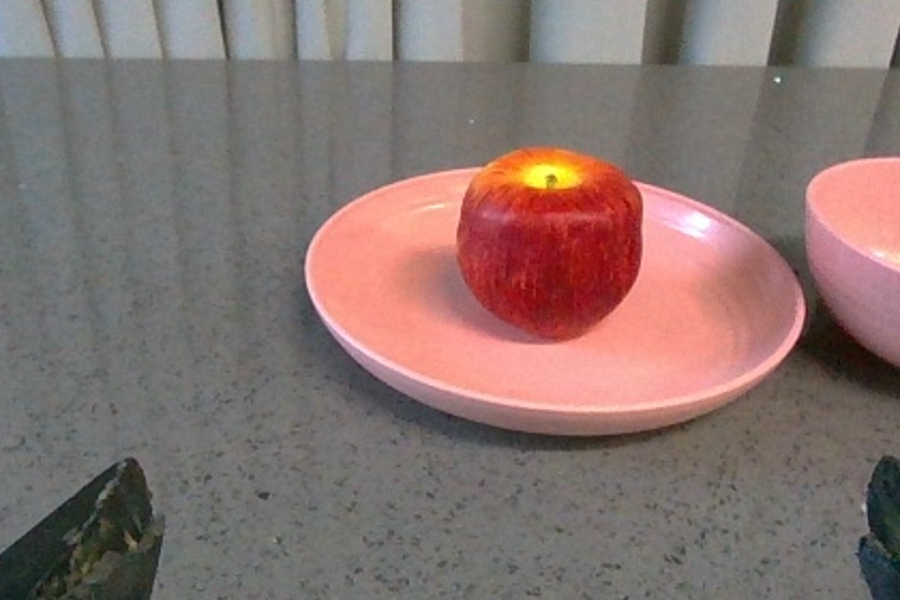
### Is the apple at pixel (549, 230) sitting left or right of the fingertips?
right

### fingertips—the plate at pixel (710, 320) distance? Answer in centimeters.
27.0

### Is the apple at pixel (549, 230) beyond where the jaws end up after a 43 centimetres advance along their pointing direction?
nope

